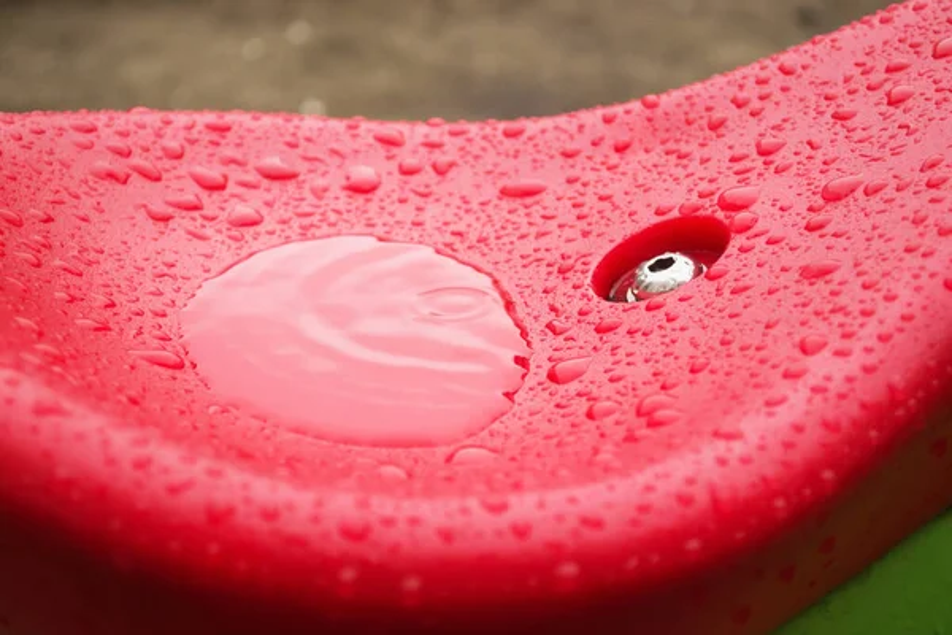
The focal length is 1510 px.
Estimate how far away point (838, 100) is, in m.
0.267
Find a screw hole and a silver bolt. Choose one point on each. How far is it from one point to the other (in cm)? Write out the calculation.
Screw hole: pixel (659, 253), depth ~ 26.3 cm
Silver bolt: pixel (656, 277), depth ~ 25.0 cm
Offset across the image ~ 0.5 cm
Depth offset = 26.3 - 25.0 = 1.3 cm
Straight-line distance = sqrt(offset across the image**2 + depth offset**2) = sqrt(0.5**2 + 1.3**2) = 1.4 cm
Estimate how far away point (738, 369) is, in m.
0.215
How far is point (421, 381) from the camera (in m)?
0.233
